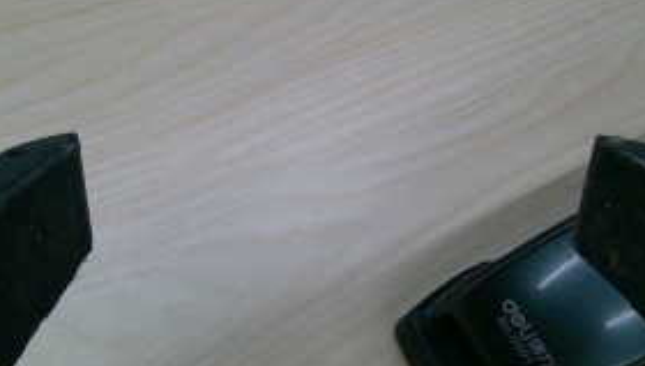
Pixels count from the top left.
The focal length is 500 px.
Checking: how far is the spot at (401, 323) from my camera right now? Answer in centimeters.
19.1

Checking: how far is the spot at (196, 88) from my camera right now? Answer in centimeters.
23.4

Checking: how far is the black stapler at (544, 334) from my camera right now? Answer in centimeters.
15.9

